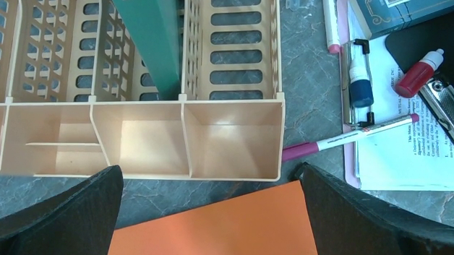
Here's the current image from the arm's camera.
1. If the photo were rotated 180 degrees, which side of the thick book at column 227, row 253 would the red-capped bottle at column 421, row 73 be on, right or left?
left
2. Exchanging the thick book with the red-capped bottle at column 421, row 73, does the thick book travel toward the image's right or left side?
right
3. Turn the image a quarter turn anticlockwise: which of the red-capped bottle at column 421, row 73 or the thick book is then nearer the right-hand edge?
the thick book
